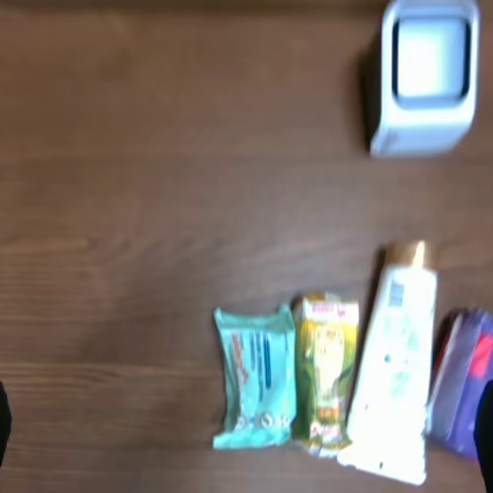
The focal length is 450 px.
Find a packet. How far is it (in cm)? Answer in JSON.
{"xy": [255, 336], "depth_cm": 40.7}
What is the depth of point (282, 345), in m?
0.403
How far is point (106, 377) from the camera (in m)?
0.426
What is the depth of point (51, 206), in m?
0.452
